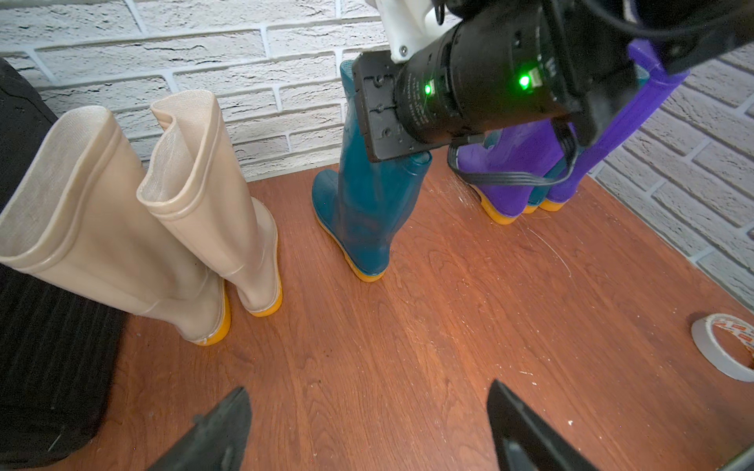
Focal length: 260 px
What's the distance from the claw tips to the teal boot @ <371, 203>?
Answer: Roughly 242 mm.
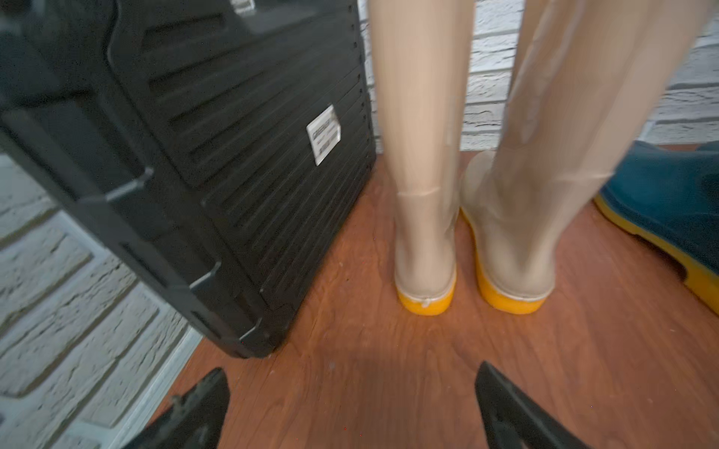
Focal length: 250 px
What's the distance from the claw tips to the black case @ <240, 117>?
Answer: Roughly 163 mm.
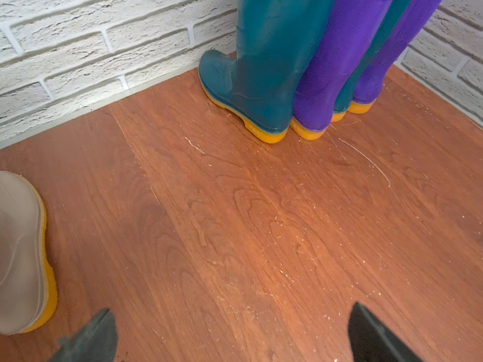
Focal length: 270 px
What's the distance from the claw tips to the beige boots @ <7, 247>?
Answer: Roughly 346 mm.
